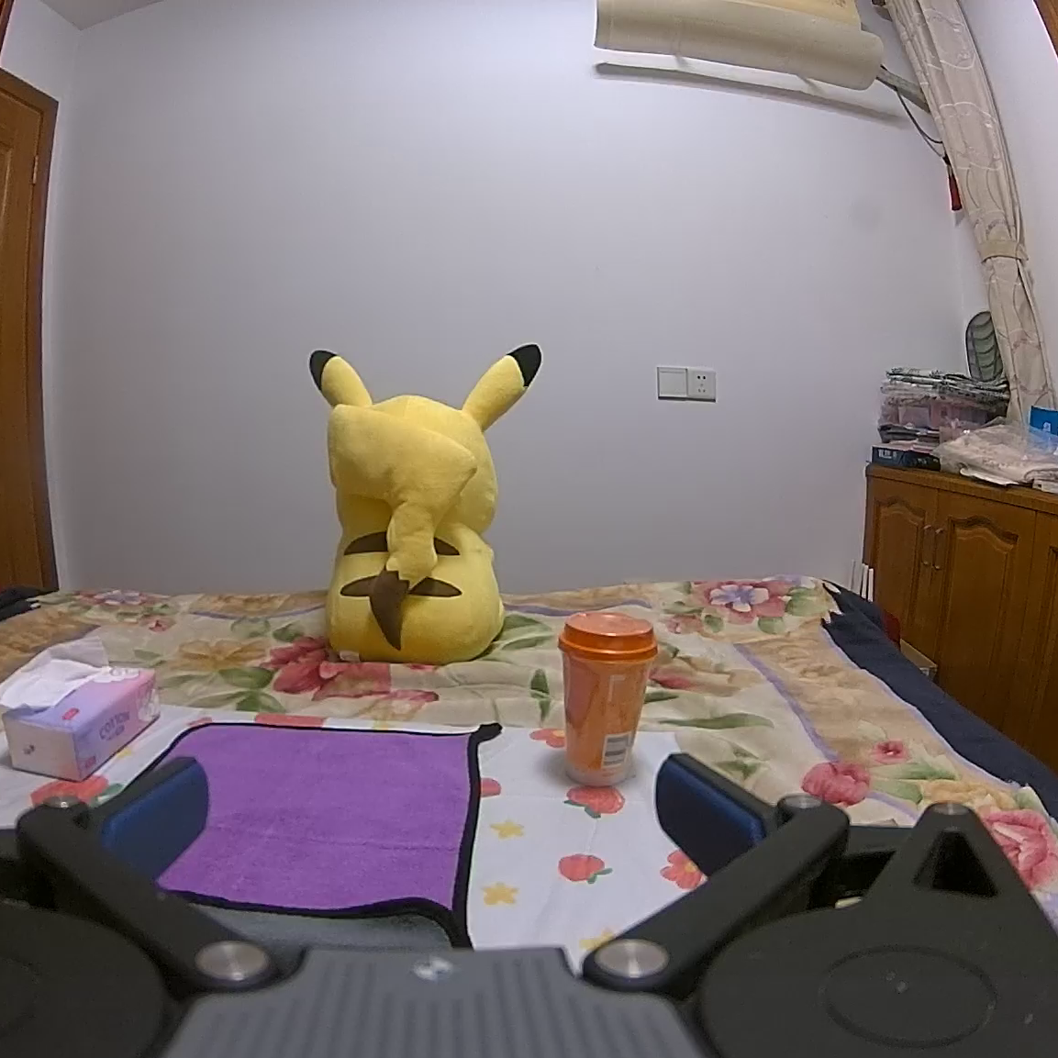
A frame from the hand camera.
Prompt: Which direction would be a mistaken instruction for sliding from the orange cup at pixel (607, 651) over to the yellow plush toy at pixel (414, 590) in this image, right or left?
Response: Right

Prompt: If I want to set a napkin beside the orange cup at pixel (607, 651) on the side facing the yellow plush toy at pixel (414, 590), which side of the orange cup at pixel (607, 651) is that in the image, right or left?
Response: Left

